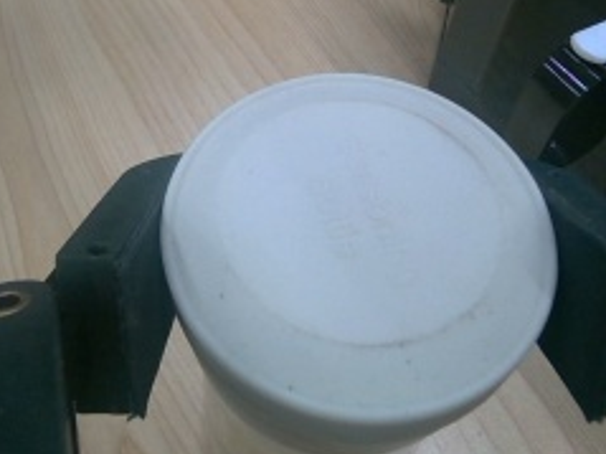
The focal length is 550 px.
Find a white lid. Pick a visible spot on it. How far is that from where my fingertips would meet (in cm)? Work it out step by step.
Where the fingertips would meet: pixel (336, 190), depth ~ 11.2 cm
White lid: pixel (358, 242), depth ~ 8.0 cm
Ahead = object depth - fingertip depth = 8.0 - 11.2 = -3.2 cm
Right of the fingertips ~ 0.1 cm
Down from the fingertips ~ 0.6 cm
Straight-line distance = sqrt(ahead**2 + right**2 + down**2) = sqrt((-3.2)**2 + 0.1**2 + 0.6**2) = 3.3 cm
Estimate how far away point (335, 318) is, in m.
0.07
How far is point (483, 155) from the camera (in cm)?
9.1
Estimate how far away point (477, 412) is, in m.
0.20
